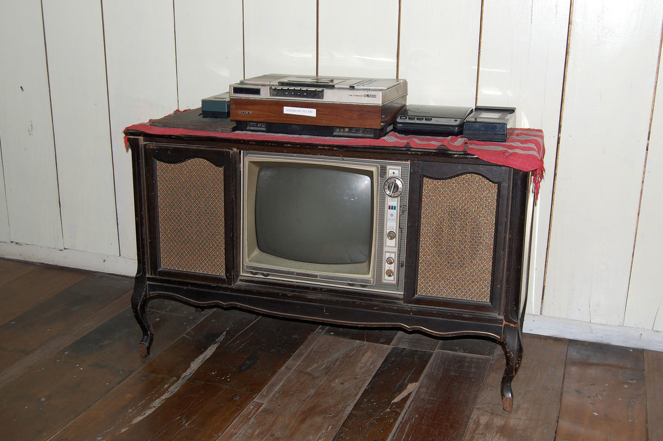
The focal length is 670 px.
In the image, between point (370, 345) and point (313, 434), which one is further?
point (370, 345)

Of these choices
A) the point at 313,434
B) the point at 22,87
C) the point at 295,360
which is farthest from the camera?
the point at 22,87

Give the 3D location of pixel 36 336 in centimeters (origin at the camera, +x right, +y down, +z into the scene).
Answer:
(-100, 39, 227)

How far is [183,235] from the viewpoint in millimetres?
2009

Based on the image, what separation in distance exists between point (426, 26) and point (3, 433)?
5.58 feet

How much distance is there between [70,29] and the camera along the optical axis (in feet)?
8.42

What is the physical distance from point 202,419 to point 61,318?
0.90m

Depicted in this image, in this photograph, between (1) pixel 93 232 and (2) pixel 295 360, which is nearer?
(2) pixel 295 360

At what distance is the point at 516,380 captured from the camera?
199 cm

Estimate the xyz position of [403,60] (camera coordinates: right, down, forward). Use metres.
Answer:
(0.24, -0.53, 2.19)

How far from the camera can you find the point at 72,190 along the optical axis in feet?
9.09

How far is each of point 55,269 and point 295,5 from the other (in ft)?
5.04

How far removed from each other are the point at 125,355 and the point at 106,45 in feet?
3.86

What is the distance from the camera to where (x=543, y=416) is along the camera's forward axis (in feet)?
5.93

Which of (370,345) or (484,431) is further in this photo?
(370,345)

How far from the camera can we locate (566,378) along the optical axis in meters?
2.00

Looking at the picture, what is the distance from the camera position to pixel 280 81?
192cm

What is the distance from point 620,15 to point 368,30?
30.3 inches

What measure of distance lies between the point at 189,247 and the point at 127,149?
0.75 m

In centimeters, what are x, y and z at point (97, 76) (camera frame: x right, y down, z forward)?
(-90, -56, 258)

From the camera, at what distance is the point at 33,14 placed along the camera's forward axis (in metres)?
2.61

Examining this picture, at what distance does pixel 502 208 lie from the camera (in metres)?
1.71

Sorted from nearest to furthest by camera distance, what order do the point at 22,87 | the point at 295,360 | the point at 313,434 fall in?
1. the point at 313,434
2. the point at 295,360
3. the point at 22,87
